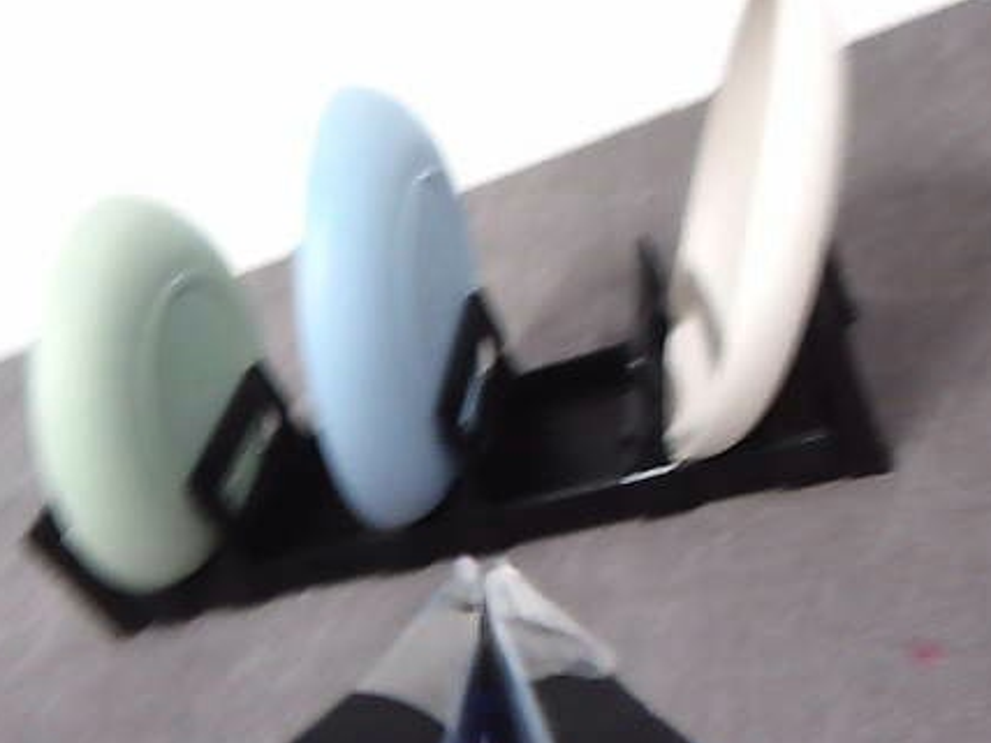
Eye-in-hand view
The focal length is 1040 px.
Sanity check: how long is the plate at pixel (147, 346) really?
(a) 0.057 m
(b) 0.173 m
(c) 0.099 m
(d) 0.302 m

b

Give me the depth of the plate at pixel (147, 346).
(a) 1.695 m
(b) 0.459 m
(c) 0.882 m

b

